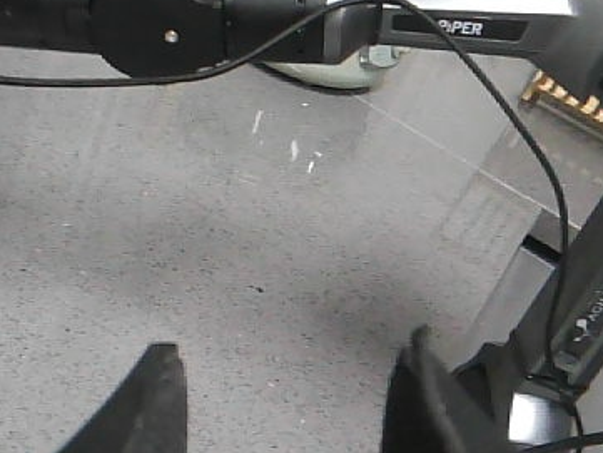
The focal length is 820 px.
Length of the straight line joining point [296, 366] and point [243, 259] in centimetres?
11.3
Is the camera closer to point [243, 259] than to point [415, 112]?
yes
Check if point [381, 169] is closer to camera than point [0, 0].
no
Please compare point [491, 248] and point [288, 400] and say which is nearer to the camera.
point [288, 400]
does point [296, 366] sit further than 100 cm away from the lens
no
Q: distance between point [491, 248] and point [0, 0] in centimetres?
59.1
